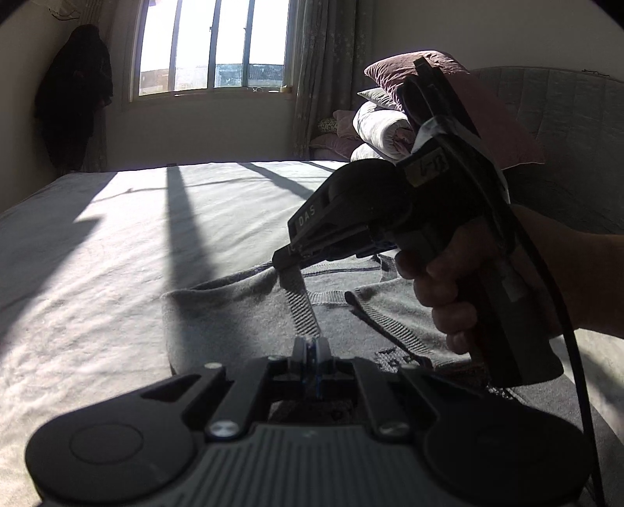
Is the distance from the camera to the spot at column 323, row 436 greater than the distance to the spot at column 154, row 334?
[1] No [2] Yes
1

Quick one: depth of the spot at column 78, row 173?
[1] 103.7 cm [2] 53.1 cm
1

From where this photo was taken, how far away is the spot at column 142, row 264?
[1] 23.8 cm [2] 34.7 cm
2

Need depth of the spot at column 438, row 40 from the camera.
[1] 70.9 cm [2] 123.7 cm
2

What's the depth of the spot at column 84, row 124 in this frame?
[1] 539.5 cm [2] 270.0 cm [3] 135.1 cm [4] 67.6 cm
3

Work out how far the spot at column 165, row 47 is from the camera's viewpoint.
[1] 161.5 cm [2] 263.7 cm
1

In the actual world, the spot at column 323, row 436 is how far from the spot at column 78, row 173?
[1] 97.2 cm [2] 160.1 cm
2

